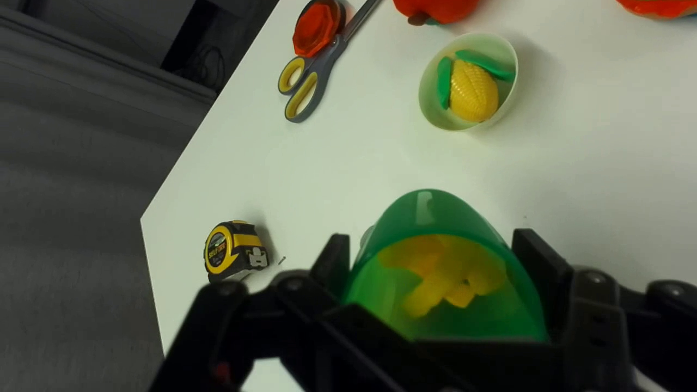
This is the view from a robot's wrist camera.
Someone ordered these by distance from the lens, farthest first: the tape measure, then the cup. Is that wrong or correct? correct
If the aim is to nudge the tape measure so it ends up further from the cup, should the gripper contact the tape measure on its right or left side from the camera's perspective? right
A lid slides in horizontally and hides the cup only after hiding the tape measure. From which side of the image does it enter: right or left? left
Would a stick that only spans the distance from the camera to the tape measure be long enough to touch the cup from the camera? yes
